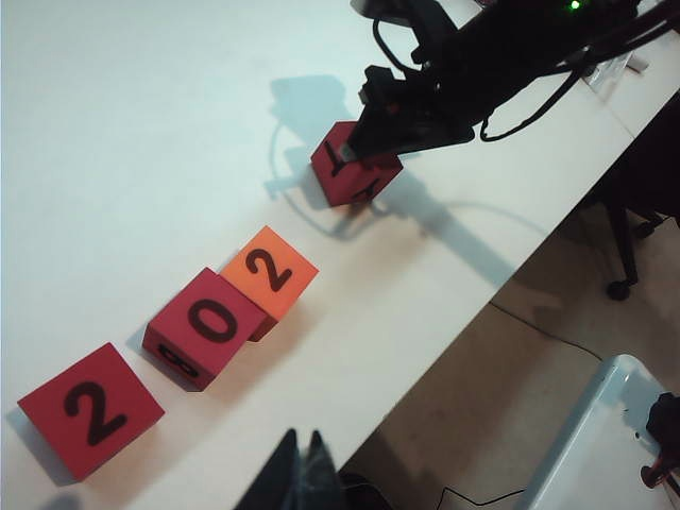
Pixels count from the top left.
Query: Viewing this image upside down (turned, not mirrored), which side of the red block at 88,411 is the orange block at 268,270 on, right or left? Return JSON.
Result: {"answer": "left"}
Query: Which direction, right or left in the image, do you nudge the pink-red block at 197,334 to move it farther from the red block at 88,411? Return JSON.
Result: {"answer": "right"}
